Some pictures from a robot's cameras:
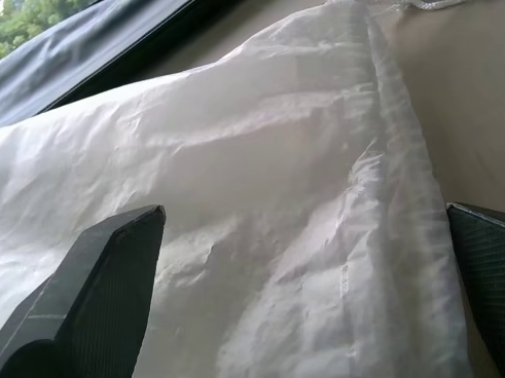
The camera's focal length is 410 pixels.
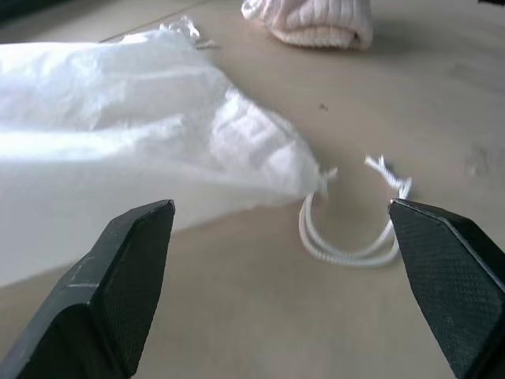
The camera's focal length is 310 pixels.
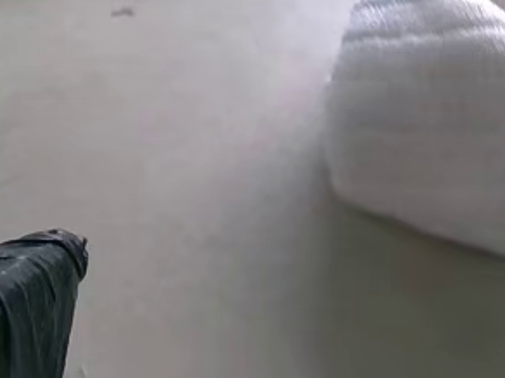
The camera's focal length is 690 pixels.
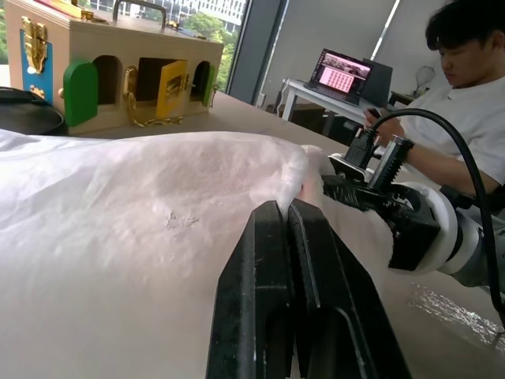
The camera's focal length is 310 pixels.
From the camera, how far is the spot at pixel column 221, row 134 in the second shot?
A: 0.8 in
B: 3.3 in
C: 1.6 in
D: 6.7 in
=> D: 6.7 in
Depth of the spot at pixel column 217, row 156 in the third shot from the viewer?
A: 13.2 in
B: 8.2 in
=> B: 8.2 in
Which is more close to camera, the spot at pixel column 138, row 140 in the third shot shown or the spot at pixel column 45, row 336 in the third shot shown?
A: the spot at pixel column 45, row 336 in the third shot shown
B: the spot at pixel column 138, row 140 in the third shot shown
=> A: the spot at pixel column 45, row 336 in the third shot shown
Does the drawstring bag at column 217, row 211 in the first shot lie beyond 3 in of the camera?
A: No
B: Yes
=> B: Yes
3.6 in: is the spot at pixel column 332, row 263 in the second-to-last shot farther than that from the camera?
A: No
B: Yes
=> B: Yes
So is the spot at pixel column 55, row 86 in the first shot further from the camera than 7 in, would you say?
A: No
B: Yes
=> B: Yes
